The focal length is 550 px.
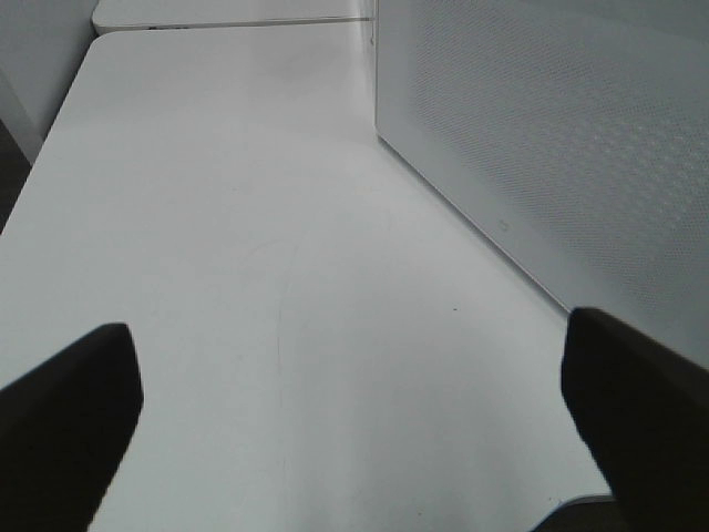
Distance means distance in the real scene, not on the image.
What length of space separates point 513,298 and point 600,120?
16.5 centimetres

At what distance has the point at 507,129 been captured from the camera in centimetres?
37.7

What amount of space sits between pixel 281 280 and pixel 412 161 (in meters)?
0.17

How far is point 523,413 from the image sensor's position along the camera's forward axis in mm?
371

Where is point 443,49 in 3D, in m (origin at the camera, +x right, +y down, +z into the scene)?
(0.066, -0.139, 0.397)

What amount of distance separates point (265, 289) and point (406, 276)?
11.4 centimetres

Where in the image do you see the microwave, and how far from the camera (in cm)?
(554, 133), 34.3 cm

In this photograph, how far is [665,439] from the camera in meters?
0.09

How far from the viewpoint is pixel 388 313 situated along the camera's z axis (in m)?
0.42

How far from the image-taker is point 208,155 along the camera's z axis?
1.788 ft

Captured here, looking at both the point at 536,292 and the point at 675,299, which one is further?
the point at 536,292

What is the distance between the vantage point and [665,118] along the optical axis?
0.27 metres

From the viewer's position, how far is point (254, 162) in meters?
0.54

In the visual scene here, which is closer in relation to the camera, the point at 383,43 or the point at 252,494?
the point at 252,494

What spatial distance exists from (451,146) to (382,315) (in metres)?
0.15

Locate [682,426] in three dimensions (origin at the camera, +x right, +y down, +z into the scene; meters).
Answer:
(0.050, 0.028, 0.083)

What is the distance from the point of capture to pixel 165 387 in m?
0.39

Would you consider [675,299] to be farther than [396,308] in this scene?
No
